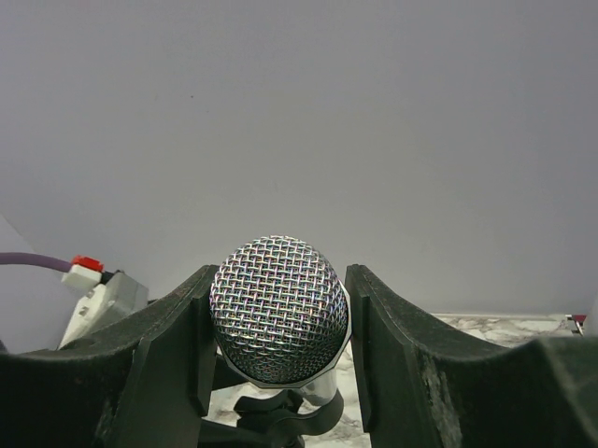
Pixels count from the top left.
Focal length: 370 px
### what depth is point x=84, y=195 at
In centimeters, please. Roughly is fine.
74

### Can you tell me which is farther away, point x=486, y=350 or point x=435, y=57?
point x=435, y=57

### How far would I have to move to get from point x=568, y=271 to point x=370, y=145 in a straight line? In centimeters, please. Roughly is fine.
42

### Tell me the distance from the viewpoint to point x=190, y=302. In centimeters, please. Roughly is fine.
10

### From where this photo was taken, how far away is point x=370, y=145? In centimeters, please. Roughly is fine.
55

